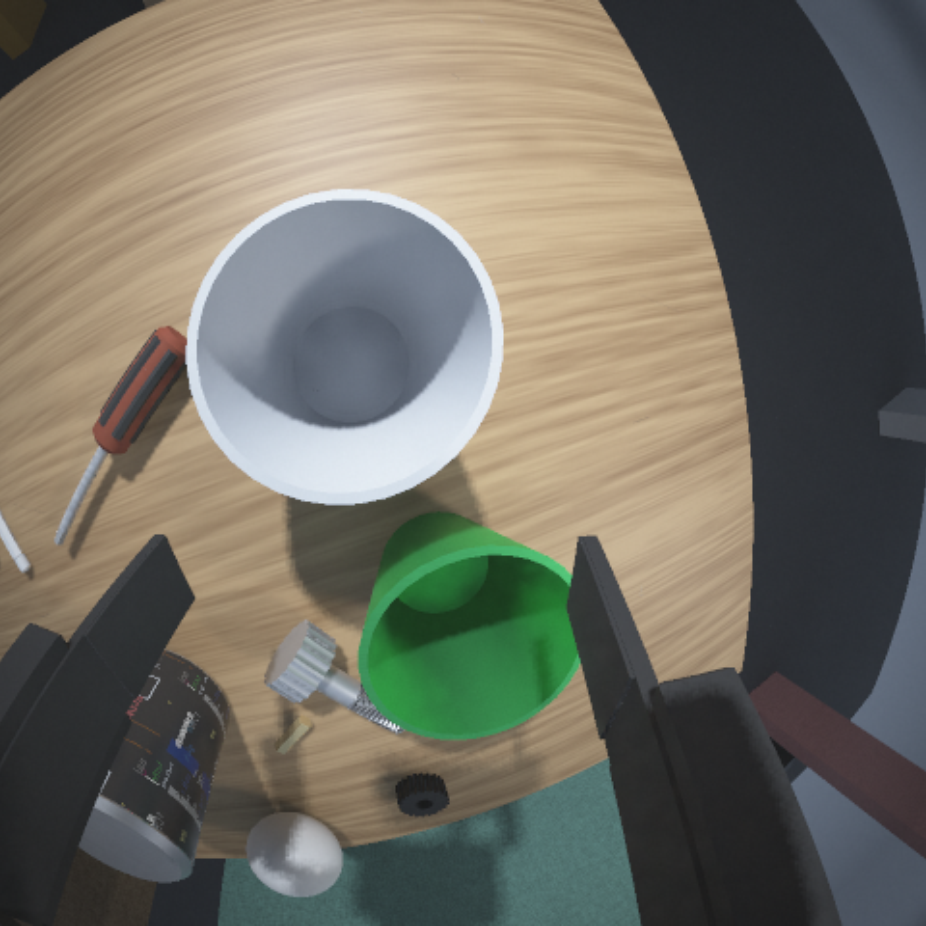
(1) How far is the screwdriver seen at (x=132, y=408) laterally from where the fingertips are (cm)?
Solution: left: 11.1
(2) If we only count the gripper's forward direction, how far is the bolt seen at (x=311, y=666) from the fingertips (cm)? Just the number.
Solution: 3.0
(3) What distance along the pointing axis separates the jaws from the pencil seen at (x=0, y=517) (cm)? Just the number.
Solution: 3.1
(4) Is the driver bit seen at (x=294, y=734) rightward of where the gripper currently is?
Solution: No.
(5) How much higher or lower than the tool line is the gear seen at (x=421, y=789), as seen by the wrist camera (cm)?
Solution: down: 21.3
